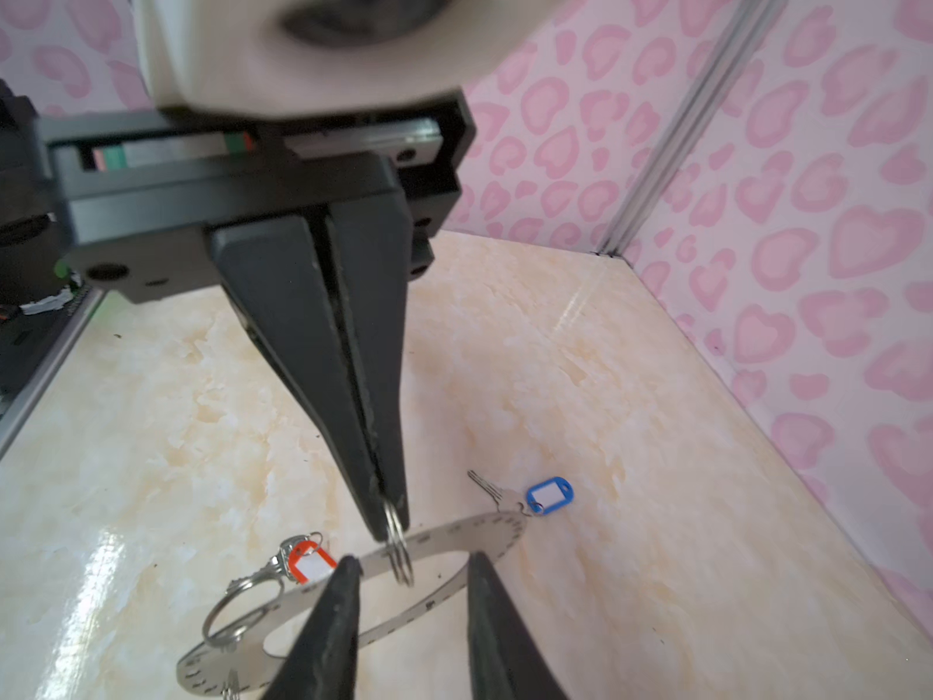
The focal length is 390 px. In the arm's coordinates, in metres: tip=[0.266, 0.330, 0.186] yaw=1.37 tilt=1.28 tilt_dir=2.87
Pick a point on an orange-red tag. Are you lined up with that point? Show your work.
Orange-red tag: at (312, 564)
Going straight down, the gripper lands at: (338, 694)
Error right in the picture ≈ -0.024 m
Error up in the picture ≈ 0.062 m
Picture right, in the arm's axes = (cos(yaw), sin(yaw)) = (cos(1.37), sin(1.37)) = (0.199, 0.980)
Picture up, in the arm's axes = (-sin(yaw), cos(yaw)) = (-0.980, 0.199)
Move = error right · picture right + error up · picture up = -0.024 · (0.199, 0.980) + 0.062 · (-0.980, 0.199) = (-0.066, -0.011) m
Goal = tip + move = (0.266, 0.330) + (-0.066, -0.011) = (0.200, 0.319) m
Distance to move = √((-0.066)² + (-0.011)²) = 0.067 m
Lined up (within 0.02 m)? 0.067 ≥ 0.02, so no
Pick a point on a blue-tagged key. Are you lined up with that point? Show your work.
Blue-tagged key: at (553, 492)
Going straight down, the gripper lands at: (338, 694)
Error right in the picture ≈ 0.166 m
Error up in the picture ≈ 0.128 m
Picture right, in the arm's axes = (cos(yaw), sin(yaw)) = (cos(1.37), sin(1.37)) = (0.199, 0.980)
Picture up, in the arm's axes = (-sin(yaw), cos(yaw)) = (-0.980, 0.199)
Move = error right · picture right + error up · picture up = 0.166 · (0.199, 0.980) + 0.128 · (-0.980, 0.199) = (-0.092, 0.188) m
Goal = tip + move = (0.266, 0.330) + (-0.092, 0.188) = (0.174, 0.518) m
Distance to move = √((-0.092)² + 0.188²) = 0.209 m
Lined up (within 0.02 m)? 0.209 ≥ 0.02, so no
